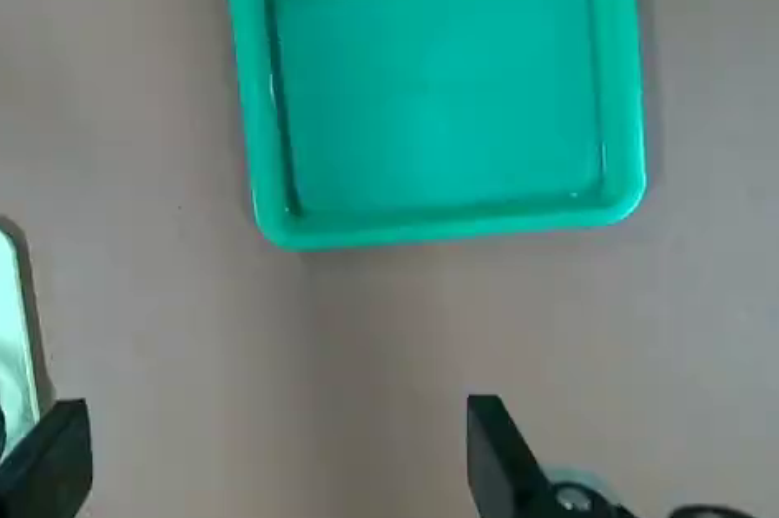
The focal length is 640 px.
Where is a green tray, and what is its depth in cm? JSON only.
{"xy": [443, 73], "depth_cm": 56.7}
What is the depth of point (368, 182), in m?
0.586
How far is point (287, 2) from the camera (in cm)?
57.9
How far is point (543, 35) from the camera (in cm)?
55.2
